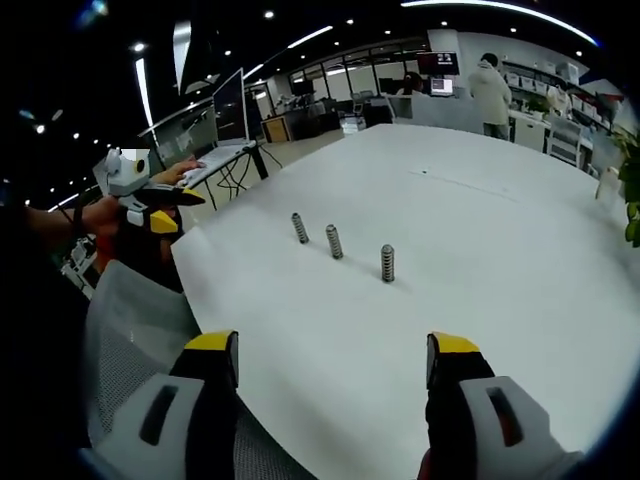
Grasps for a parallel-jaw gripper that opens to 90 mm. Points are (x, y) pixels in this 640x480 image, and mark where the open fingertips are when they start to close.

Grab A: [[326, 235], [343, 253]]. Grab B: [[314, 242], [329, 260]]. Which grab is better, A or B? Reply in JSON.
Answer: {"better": "A", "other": "slips"}

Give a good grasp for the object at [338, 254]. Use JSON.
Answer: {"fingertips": [[319, 246], [351, 241]]}

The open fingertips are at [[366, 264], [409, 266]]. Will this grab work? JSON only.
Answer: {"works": true}

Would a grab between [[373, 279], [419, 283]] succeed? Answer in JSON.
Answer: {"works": false, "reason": "misses"}

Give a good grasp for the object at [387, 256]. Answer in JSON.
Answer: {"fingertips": [[379, 272], [395, 259]]}

